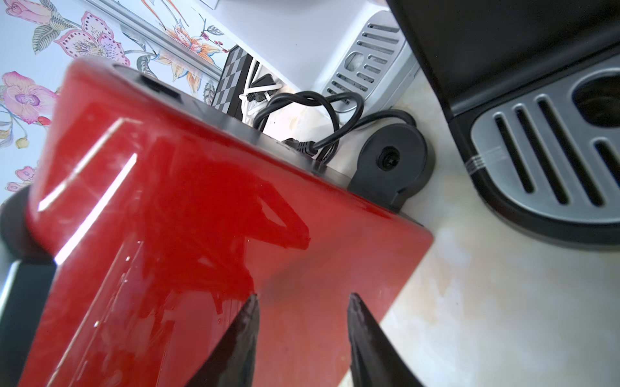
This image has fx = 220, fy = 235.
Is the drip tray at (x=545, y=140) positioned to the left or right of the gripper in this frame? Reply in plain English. Right, I think.
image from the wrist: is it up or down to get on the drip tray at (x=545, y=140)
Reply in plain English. The gripper should go up.
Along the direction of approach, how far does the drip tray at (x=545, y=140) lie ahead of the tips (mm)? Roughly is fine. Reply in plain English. 47 mm more.
